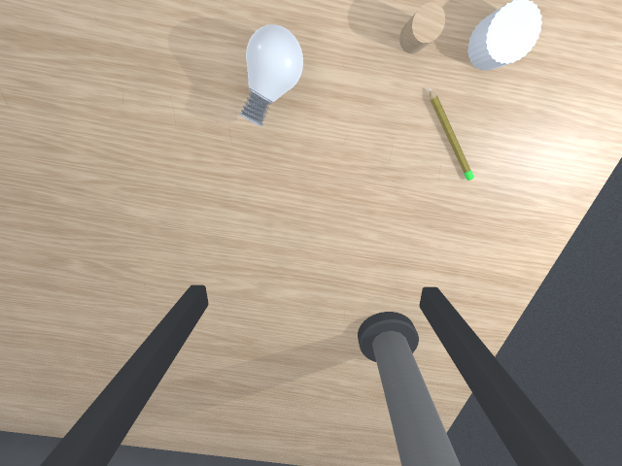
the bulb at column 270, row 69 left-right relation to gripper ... left
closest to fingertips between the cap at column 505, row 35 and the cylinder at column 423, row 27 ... cylinder
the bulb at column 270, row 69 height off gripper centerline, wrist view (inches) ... 4.8 up
